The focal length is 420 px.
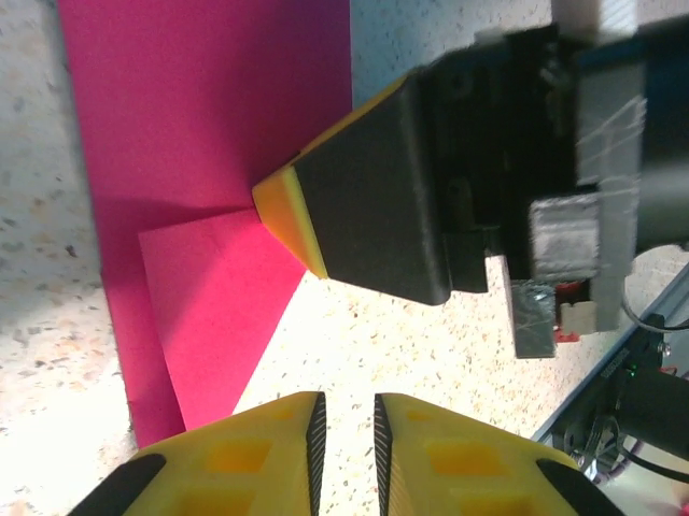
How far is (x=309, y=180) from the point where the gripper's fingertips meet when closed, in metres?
0.058

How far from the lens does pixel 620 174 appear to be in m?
0.070

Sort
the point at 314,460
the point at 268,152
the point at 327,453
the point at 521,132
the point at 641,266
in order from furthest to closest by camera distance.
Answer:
the point at 641,266, the point at 327,453, the point at 268,152, the point at 521,132, the point at 314,460

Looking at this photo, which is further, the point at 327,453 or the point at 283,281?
the point at 327,453

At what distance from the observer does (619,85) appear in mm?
64

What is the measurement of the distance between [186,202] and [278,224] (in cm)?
3.0

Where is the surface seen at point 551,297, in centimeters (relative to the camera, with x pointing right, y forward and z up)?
(4.4, 8.8, -0.8)

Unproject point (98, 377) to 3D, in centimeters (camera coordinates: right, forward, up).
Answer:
(-7.5, 12.6, -3.7)

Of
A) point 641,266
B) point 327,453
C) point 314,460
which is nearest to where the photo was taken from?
point 314,460

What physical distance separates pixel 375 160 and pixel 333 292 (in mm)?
83

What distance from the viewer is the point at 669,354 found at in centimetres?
45.1

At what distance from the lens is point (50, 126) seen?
0.359 ft

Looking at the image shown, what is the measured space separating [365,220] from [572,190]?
5.1cm

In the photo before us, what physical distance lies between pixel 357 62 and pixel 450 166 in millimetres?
81

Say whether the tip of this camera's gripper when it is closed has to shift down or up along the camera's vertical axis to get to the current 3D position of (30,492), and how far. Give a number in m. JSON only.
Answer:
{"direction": "down", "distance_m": 0.034}

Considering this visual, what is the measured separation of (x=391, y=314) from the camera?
0.197 metres

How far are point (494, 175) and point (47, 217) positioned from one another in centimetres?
11.8

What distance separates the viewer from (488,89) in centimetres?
9.4

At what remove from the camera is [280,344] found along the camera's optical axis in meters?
0.164

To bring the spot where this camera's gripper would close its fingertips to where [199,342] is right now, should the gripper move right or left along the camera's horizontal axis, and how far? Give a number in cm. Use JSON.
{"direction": "left", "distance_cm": 5.1}

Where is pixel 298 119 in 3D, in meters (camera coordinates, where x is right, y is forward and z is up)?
(-0.017, 0.153, 0.050)

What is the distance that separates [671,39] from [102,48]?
0.452 ft

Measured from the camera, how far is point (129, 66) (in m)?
0.118

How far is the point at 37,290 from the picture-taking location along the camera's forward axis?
0.114 m

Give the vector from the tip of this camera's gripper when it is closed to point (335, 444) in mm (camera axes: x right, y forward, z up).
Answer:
(-5, 97, -51)

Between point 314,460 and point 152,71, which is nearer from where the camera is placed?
point 314,460

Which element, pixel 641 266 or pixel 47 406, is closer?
pixel 47 406
